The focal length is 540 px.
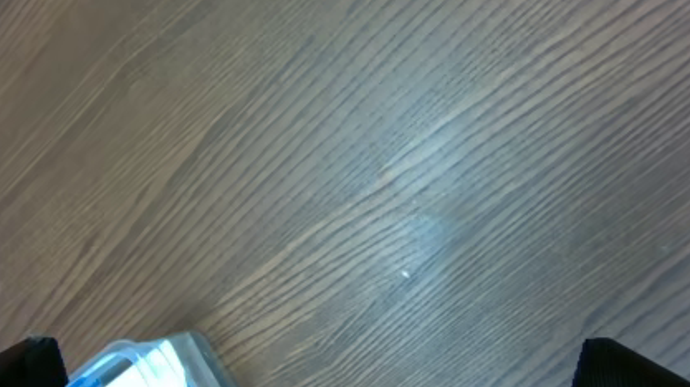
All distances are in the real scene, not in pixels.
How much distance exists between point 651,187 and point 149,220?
0.384 m

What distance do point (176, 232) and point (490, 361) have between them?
268mm

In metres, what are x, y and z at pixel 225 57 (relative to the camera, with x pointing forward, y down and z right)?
(0.442, -0.115, -0.101)

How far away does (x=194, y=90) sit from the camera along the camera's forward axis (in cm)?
44.9

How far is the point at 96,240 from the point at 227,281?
135 mm

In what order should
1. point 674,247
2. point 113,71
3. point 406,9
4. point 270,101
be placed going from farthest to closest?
point 113,71 → point 270,101 → point 406,9 → point 674,247

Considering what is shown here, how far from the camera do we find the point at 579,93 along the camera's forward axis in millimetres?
375

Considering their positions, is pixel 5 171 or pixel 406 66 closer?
pixel 406 66

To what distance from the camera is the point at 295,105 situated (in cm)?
42.7

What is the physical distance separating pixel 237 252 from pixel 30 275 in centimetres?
21.7

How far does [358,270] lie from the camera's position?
412mm

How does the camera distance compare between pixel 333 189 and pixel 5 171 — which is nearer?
pixel 333 189

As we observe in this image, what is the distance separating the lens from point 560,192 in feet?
1.239

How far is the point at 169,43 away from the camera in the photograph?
45.6 centimetres

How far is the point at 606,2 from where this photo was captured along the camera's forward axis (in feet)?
1.219

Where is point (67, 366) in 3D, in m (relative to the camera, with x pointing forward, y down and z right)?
(0.478, 0.158, -0.254)

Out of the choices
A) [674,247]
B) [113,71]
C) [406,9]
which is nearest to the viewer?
[674,247]

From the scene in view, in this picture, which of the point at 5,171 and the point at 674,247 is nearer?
the point at 674,247

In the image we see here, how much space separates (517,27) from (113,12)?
0.349 meters

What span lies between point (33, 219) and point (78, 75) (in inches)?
5.63

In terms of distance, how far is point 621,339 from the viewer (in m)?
0.368

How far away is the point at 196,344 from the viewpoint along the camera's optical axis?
0.418 m

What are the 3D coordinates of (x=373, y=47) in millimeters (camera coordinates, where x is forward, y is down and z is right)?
(411, -113, 21)
